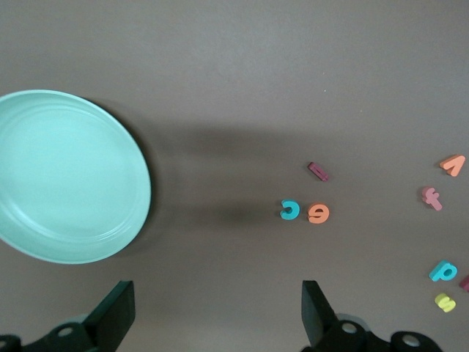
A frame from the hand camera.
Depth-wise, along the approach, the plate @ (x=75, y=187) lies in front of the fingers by 17 cm.
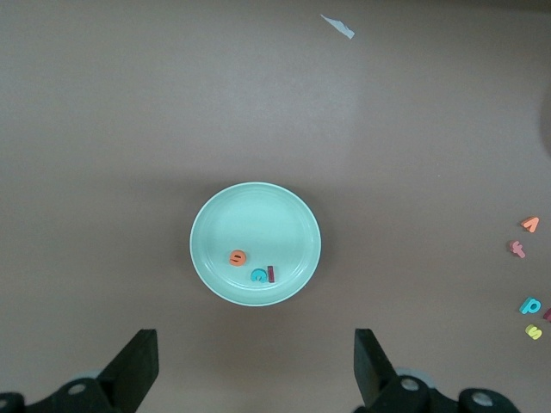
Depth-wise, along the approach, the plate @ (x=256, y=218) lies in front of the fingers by 36 cm.
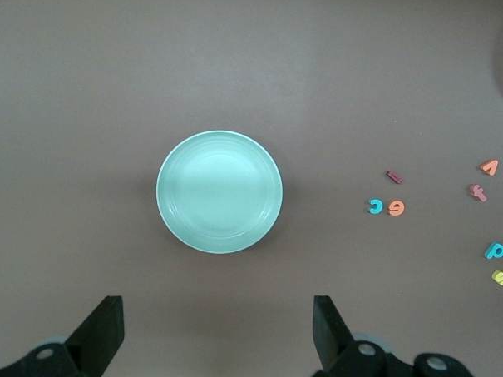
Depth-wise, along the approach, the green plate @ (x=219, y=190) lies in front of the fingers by 37 cm.
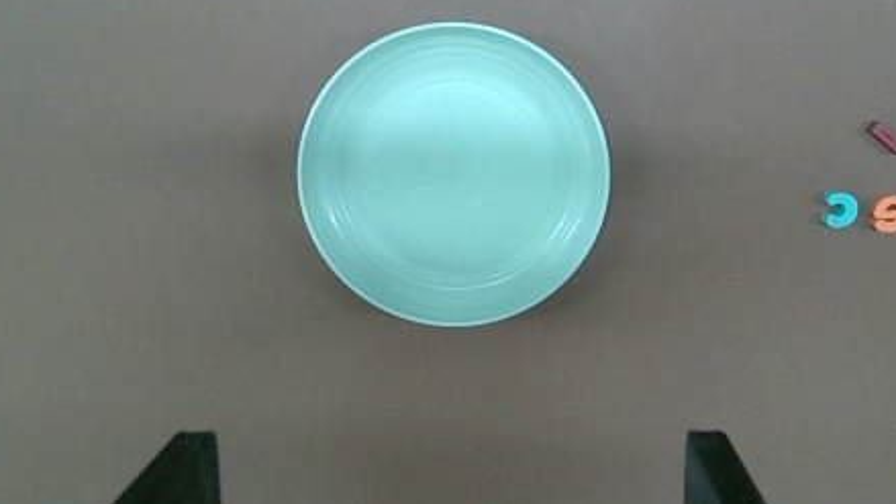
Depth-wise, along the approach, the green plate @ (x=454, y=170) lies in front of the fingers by 36 cm.
